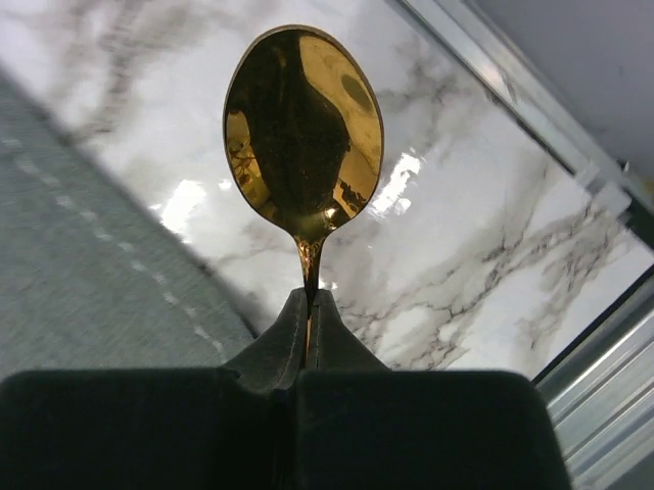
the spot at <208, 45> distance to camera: 18 centimeters
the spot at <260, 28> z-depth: 18 centimeters
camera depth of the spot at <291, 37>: 9 centimeters
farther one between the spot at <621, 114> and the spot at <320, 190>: The spot at <621, 114>
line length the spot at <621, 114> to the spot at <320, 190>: 17 centimeters
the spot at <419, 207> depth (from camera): 21 centimeters
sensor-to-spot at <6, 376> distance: 22 centimeters
